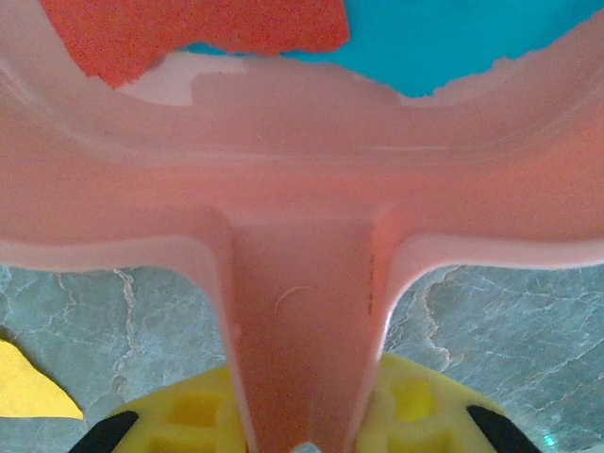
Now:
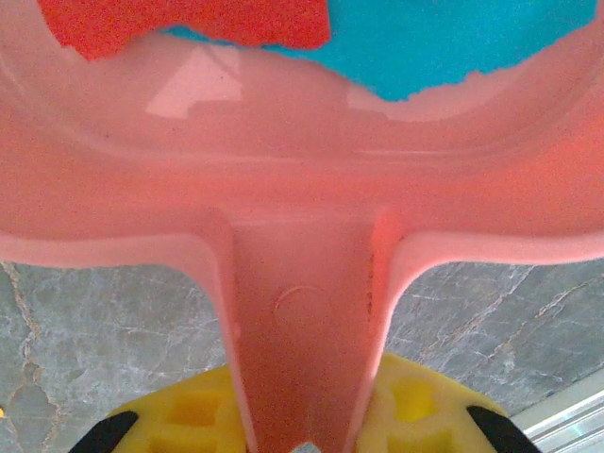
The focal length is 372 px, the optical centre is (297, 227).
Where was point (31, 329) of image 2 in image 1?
[131, 348]
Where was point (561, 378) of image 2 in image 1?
[600, 435]
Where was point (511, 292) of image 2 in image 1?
[577, 356]
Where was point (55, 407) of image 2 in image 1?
hidden
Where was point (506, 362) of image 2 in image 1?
[553, 416]
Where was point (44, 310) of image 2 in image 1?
[148, 334]
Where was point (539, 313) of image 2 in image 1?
[597, 377]
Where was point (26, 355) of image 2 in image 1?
[119, 369]
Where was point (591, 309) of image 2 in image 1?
out of view
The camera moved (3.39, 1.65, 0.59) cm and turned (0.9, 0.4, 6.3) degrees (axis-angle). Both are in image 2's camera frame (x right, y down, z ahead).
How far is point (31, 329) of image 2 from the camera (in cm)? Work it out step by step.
Match in image 1: (131, 348)
Lens distortion: small
Without the rotation = (131, 348) rotated by (-0.9, -0.4, -6.3) degrees = (142, 373)
Disparity in x = 142 - 31 = 111 px
Pixels from centre = 142 - 297 = -155 px
Depth = (focal length · move right - pixels from centre · move ahead) / disparity = (372 · 3.39 - (-155) · 0.59) / 111 = (1261.08 - (-91.45)) / 111 = 1352.53 / 111 = 12.2 cm
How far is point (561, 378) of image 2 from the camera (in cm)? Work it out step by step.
Match in image 1: (600, 435)
Lens distortion: small
Without the rotation = (600, 435) rotated by (-0.9, -0.4, -6.3) degrees = (619, 407)
Disparity in x = 619 - 561 = 58 px
Pixels from centre = 619 - 297 = 322 px
Depth = (focal length · move right - pixels from centre · move ahead) / disparity = (372 · 3.39 - 322 · 0.59) / 58 = (1261.08 - 189.98) / 58 = 1071.1 / 58 = 18.5 cm
